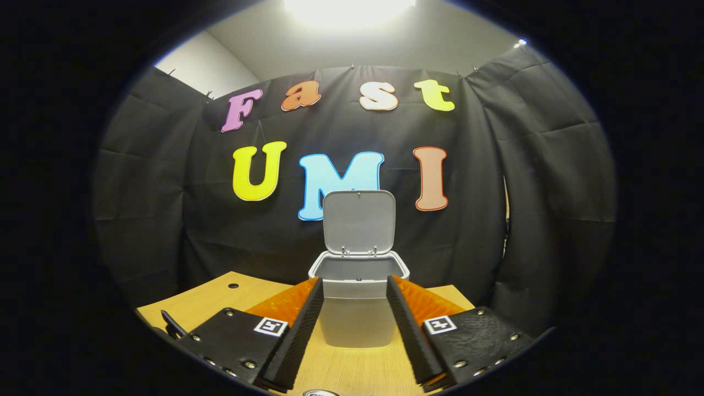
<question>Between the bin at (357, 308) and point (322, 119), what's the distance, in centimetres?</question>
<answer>80.4 centimetres</answer>
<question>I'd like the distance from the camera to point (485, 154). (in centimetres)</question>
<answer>60.9 centimetres</answer>
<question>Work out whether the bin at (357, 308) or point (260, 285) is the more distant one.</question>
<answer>point (260, 285)</answer>
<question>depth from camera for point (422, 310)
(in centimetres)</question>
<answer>8.2 centimetres</answer>
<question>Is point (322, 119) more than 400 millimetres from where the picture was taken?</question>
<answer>yes</answer>
